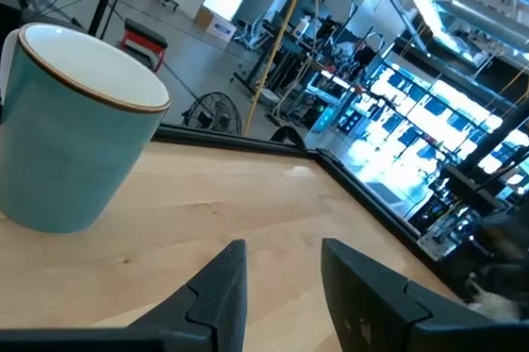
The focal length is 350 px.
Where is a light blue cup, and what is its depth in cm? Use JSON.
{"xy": [87, 101], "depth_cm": 19.3}
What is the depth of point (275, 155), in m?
0.683
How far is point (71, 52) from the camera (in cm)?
21.4
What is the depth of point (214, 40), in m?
5.143
